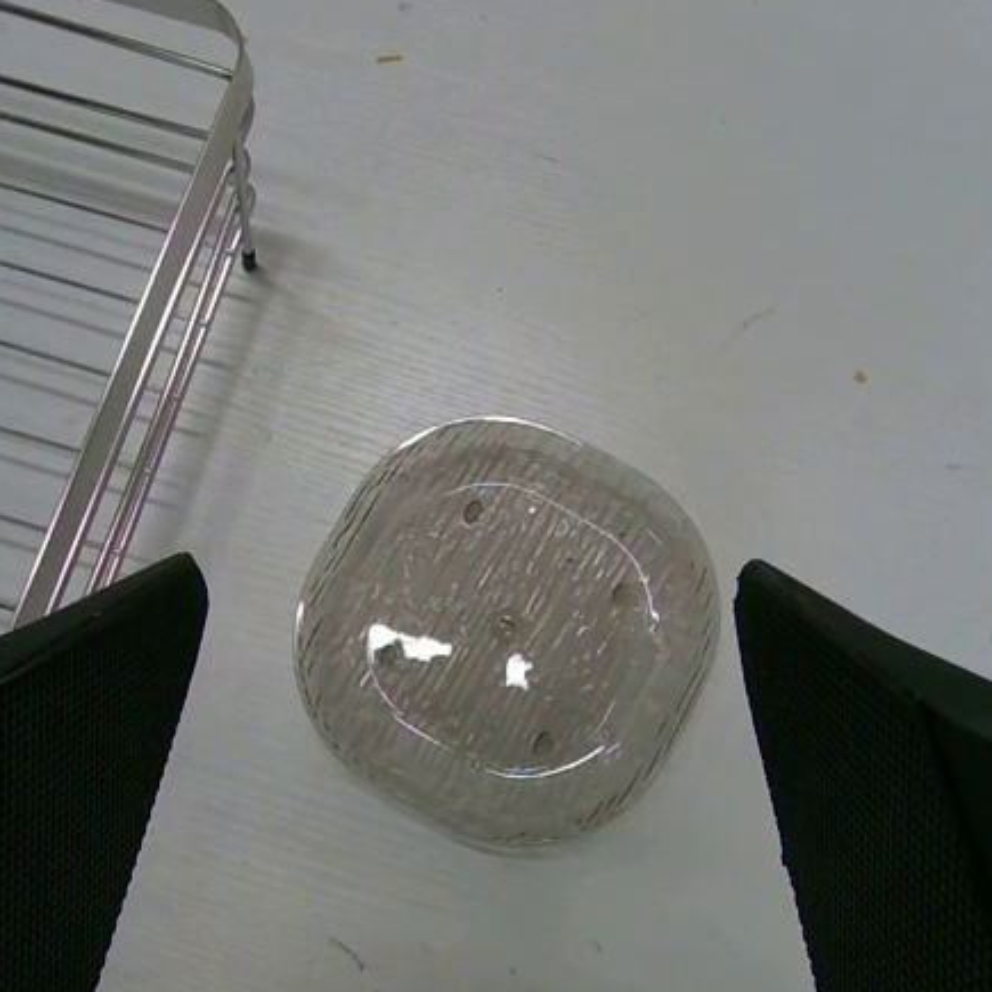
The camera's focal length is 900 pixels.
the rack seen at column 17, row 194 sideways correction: Left: 7.9 inches
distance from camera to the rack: 14.6 inches
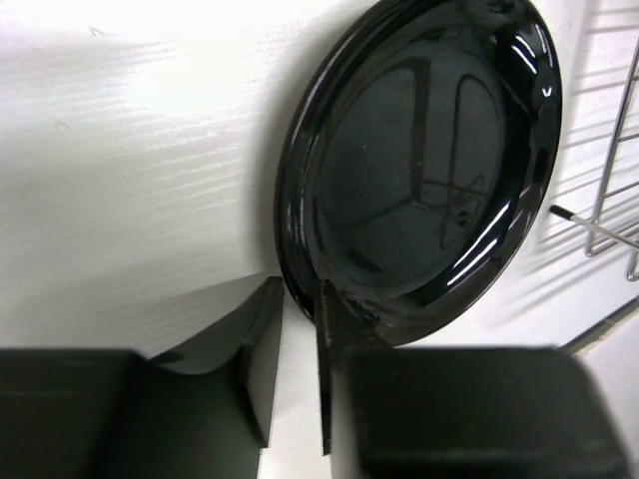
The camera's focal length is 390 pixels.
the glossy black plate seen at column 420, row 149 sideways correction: Right: 2.0 inches
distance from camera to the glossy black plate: 6.4 inches
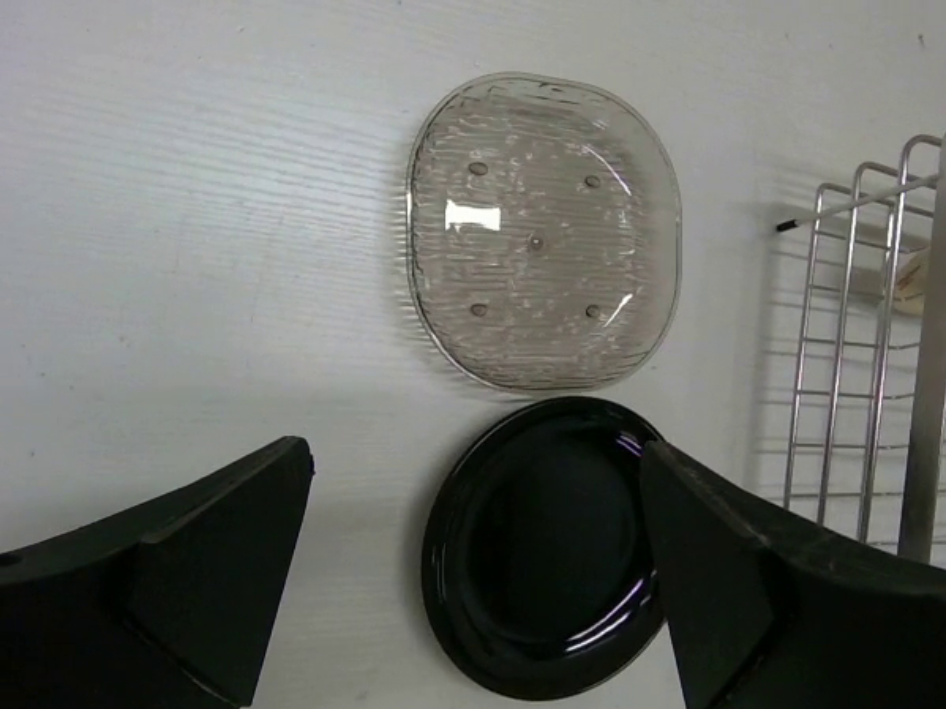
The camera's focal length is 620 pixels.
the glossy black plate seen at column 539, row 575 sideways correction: Right: 1.1 inches
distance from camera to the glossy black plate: 12.0 inches
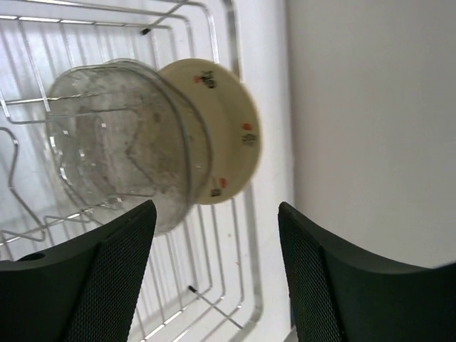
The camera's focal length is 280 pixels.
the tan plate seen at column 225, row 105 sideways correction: Right: 0.1 inches
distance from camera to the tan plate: 11.0 inches
